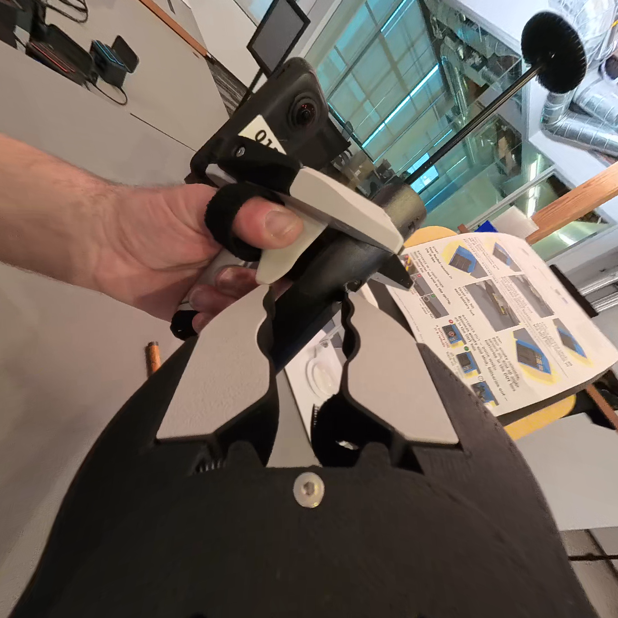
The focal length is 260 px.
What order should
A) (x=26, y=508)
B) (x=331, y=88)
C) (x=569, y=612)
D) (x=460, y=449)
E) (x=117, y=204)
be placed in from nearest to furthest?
(x=569, y=612) → (x=460, y=449) → (x=117, y=204) → (x=26, y=508) → (x=331, y=88)

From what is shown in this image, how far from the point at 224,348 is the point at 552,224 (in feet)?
9.463

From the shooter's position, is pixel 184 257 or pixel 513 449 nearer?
pixel 513 449

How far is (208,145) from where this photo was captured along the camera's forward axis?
180mm

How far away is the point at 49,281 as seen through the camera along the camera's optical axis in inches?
10.46

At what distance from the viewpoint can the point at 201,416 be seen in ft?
0.217

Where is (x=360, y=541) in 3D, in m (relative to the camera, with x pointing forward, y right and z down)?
(0.043, 0.009, 0.039)

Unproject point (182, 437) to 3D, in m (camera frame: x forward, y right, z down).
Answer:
(0.062, -0.030, 0.031)

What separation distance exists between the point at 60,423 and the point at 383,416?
0.280 m

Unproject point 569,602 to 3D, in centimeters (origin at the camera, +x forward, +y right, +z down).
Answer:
(4.1, 4.1, 4.6)

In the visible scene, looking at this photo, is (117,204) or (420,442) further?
(117,204)

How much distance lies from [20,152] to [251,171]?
13.3 cm

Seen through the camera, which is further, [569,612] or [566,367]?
[566,367]

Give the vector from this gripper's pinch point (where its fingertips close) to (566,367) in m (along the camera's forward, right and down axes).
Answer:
(0.225, 0.366, 0.091)

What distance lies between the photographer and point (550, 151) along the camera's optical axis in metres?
3.114

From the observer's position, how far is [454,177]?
4.688 metres

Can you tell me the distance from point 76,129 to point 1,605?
545mm

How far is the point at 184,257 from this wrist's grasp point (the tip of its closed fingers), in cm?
7.5

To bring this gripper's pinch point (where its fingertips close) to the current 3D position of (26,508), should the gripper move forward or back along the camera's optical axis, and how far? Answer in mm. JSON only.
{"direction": "forward", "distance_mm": 38}

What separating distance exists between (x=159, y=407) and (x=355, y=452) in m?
0.339

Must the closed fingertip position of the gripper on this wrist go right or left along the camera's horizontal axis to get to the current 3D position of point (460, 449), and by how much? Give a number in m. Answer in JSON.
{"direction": "right", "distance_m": 0.035}

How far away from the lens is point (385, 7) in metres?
4.020

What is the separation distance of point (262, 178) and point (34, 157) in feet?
0.440

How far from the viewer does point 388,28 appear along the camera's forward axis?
13.968ft

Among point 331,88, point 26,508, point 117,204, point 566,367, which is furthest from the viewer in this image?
point 331,88

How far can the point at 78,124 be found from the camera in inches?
15.99

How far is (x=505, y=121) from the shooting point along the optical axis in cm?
361.8
